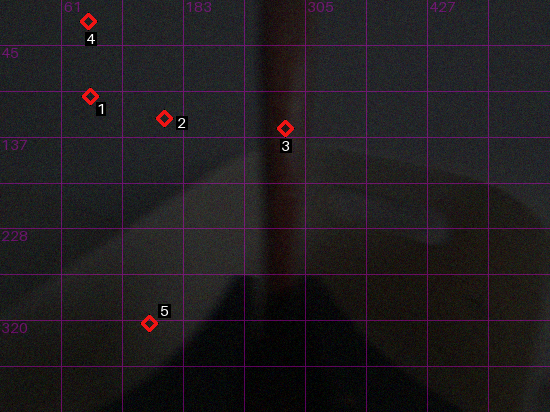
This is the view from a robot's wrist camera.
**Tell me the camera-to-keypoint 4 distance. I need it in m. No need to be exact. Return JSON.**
{"value_m": 0.34}

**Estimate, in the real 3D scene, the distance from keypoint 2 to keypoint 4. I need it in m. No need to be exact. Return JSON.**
{"value_m": 0.10}

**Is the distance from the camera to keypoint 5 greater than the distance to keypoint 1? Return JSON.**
{"value": false}

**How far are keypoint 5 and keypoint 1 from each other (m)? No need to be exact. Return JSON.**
{"value_m": 0.24}

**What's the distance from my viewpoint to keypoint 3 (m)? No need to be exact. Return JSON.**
{"value_m": 0.09}

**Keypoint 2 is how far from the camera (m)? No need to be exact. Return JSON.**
{"value_m": 0.35}

